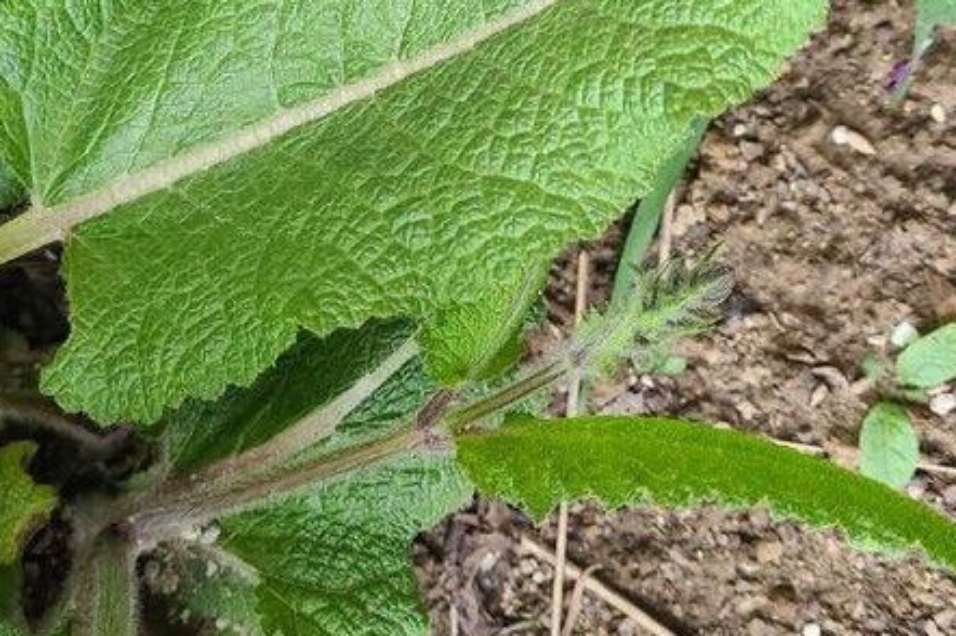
In the comparison between the hairy stem at 319,470 and the small green leaf at 717,481, the closer to the camera is the small green leaf.
Relative to the camera, the large green leaf at 444,48 sits at a depth of 0.523 metres.
The dry stick at 563,509 is at a depth of 0.661 metres.
